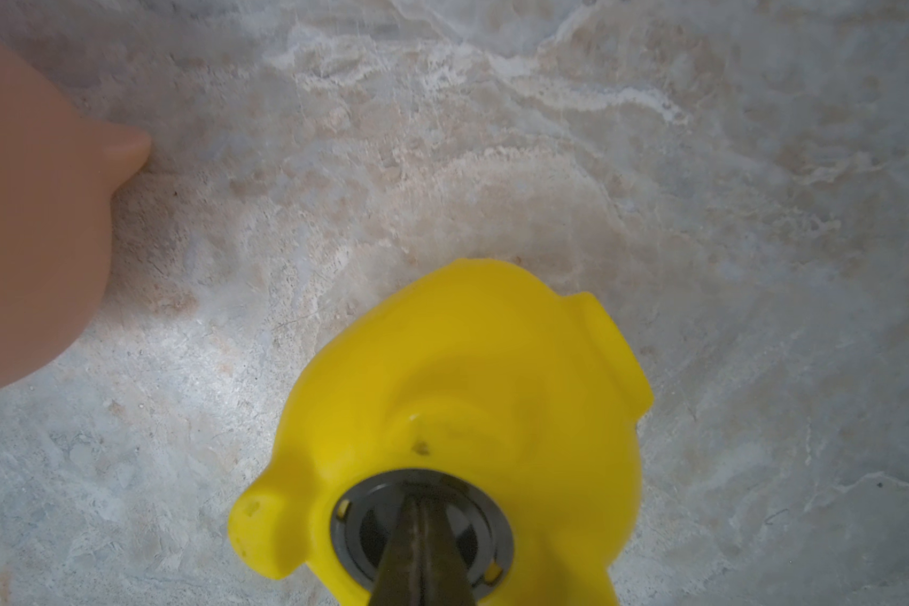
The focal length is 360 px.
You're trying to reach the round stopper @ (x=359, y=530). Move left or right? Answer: left
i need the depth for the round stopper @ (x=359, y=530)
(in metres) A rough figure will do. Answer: 0.09 m
